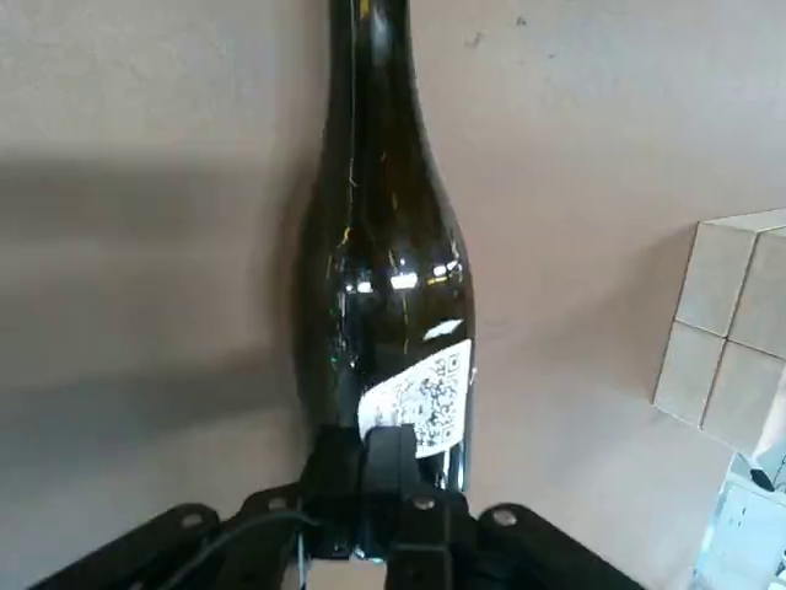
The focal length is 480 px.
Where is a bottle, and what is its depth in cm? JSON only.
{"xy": [383, 291], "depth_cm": 17.8}
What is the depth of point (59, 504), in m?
0.21
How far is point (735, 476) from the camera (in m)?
2.19
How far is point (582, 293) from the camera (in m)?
0.37
